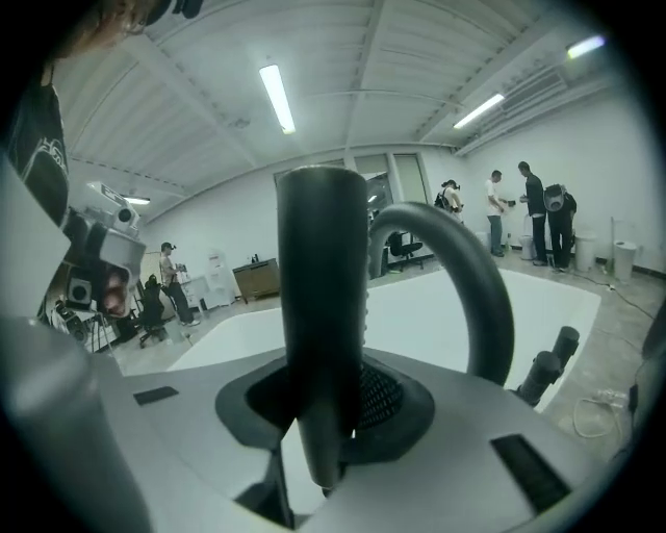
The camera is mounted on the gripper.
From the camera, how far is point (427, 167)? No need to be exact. 9ft or so.
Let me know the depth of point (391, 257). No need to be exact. Approximately 10ft.
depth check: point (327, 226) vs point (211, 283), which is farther The farther one is point (211, 283).
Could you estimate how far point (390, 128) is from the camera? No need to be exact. Its depth is about 8ft.
